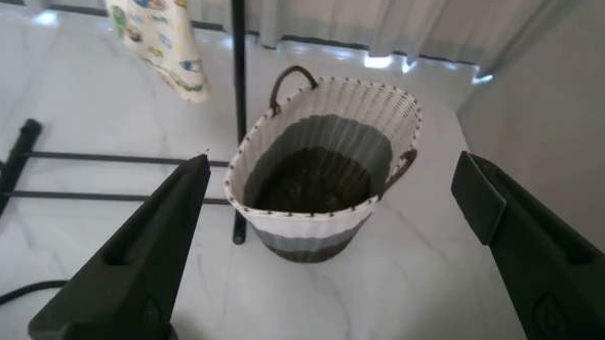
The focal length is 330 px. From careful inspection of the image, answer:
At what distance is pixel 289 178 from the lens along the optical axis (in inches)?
43.84

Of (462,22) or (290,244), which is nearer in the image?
(290,244)

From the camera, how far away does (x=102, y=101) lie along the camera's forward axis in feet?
3.98

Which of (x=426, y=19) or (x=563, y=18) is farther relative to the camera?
(x=426, y=19)

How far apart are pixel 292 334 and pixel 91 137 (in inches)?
36.52

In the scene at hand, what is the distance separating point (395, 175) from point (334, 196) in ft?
1.65

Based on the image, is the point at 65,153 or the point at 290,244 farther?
the point at 65,153

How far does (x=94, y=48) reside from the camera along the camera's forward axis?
1.33 m

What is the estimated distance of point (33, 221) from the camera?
975 mm

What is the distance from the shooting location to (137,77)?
4.243 ft

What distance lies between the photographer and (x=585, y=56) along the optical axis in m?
0.98

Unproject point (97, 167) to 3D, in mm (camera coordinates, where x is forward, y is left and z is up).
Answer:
(1089, 672, 8)

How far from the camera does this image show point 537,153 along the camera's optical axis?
1.09m

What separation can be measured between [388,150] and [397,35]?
0.77 metres

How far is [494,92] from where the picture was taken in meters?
1.30

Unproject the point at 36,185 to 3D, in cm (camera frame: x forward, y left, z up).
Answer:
(102.8, 82.7, -5.0)

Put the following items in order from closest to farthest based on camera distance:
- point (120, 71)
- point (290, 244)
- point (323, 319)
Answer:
point (290, 244) < point (323, 319) < point (120, 71)

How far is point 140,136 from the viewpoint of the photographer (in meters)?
1.17

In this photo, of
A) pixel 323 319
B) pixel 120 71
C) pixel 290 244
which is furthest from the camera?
pixel 120 71

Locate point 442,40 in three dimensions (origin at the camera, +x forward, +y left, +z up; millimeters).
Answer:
(1536, -655, 608)

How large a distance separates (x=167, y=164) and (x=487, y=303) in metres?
1.16

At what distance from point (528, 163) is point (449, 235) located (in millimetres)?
365

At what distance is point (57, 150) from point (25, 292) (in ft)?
1.49
